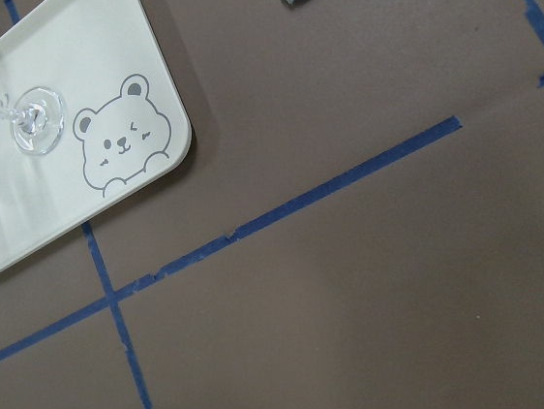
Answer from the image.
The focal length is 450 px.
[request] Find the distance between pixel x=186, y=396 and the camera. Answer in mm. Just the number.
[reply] 372
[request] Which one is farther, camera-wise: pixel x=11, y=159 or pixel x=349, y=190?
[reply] pixel x=11, y=159
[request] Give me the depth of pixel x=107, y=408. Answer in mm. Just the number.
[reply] 399
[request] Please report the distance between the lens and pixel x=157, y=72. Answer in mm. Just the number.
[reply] 402
